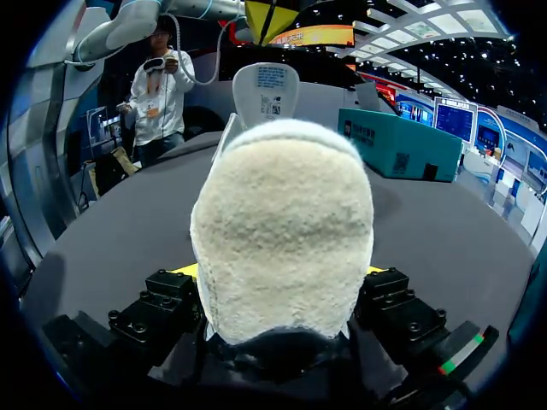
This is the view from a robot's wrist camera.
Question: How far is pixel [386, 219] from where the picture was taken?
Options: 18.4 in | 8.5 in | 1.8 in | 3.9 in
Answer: 8.5 in

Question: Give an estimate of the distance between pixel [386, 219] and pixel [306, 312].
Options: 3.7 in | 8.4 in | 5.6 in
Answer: 8.4 in

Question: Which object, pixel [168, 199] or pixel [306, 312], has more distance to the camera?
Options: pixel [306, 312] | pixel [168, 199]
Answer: pixel [168, 199]

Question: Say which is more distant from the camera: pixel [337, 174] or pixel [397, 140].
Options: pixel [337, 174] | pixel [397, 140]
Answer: pixel [397, 140]

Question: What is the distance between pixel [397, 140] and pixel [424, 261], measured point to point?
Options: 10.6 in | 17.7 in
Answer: 10.6 in

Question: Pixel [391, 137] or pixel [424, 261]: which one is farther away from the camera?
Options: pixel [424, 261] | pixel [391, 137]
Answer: pixel [391, 137]

